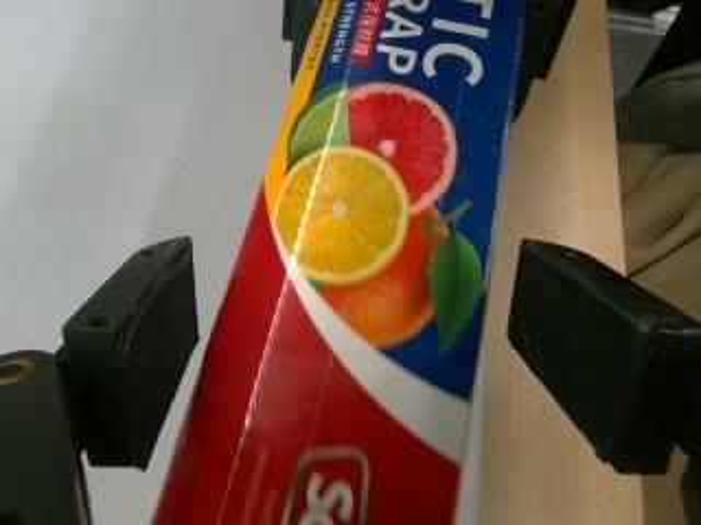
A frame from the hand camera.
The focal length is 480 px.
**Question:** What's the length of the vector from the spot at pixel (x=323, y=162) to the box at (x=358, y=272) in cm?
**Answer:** 2.6 centimetres.

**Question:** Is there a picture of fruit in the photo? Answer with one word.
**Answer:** Yes

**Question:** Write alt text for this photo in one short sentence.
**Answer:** A colourful box of plastic wrap lies between two black gripper jaws.

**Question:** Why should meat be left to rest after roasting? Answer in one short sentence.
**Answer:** Resting helps the meat hold on to its juices when it is sliced.

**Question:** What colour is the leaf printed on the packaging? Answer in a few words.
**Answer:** Green.

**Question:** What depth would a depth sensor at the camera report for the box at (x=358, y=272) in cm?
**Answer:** 9.7 centimetres.

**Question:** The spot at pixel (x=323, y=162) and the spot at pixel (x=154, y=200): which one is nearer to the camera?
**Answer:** The spot at pixel (x=323, y=162).

